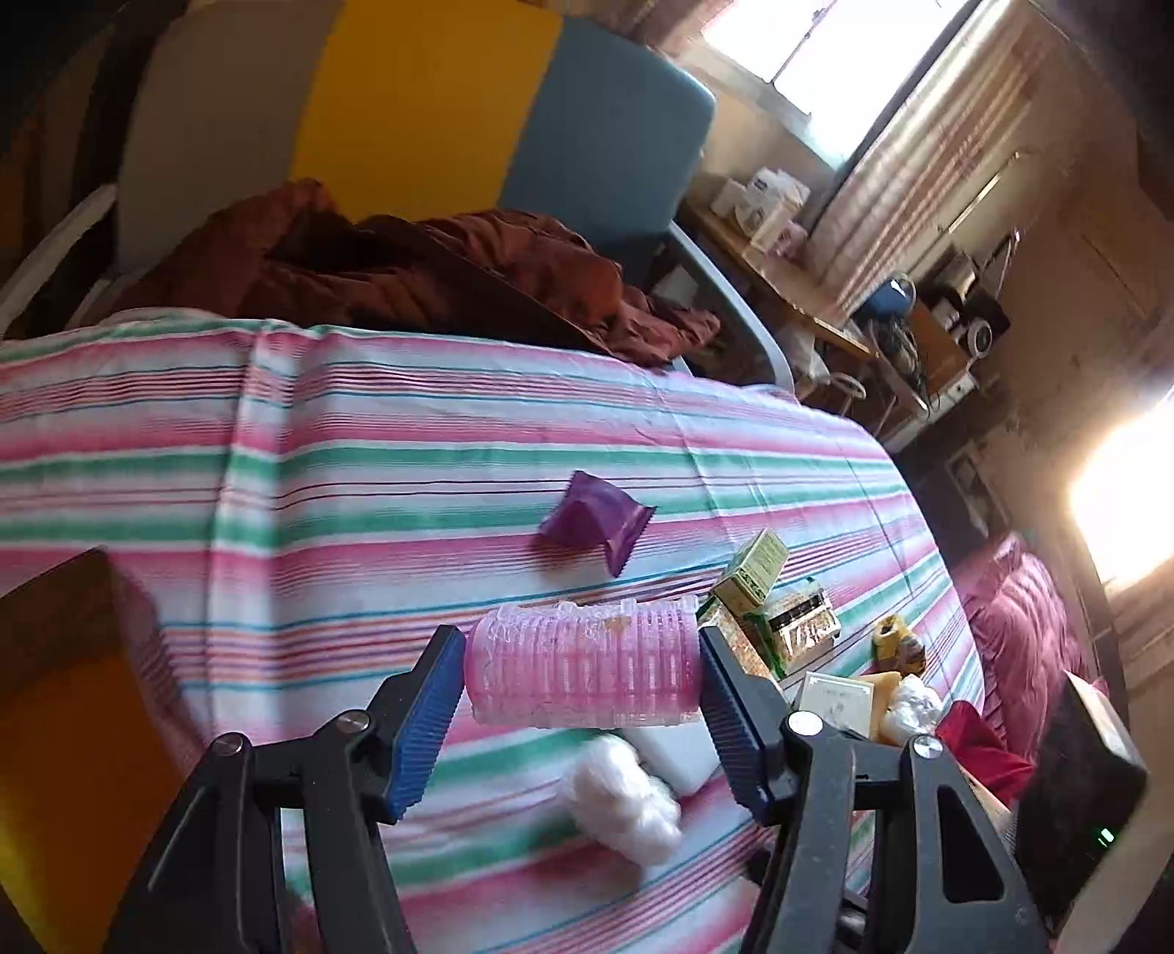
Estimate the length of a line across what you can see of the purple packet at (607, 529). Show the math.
Actual size ≈ 5.3 cm
Endpoints: (558, 503), (635, 545)
Size in the image = √((635 − 558)² + (545 − 503)²) = 88 px
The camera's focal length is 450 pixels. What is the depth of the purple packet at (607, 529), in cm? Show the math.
Depth = focal length × actual size / size in the image = 450 × 5.3 / 88 = 27.1 cm
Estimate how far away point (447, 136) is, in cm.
52.6
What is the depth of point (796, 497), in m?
0.438
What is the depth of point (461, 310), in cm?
39.1
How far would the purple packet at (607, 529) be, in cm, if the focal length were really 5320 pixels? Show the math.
Depth = focal length × actual size / size in the image = 5320 × 5.3 / 88 = 320.4 cm
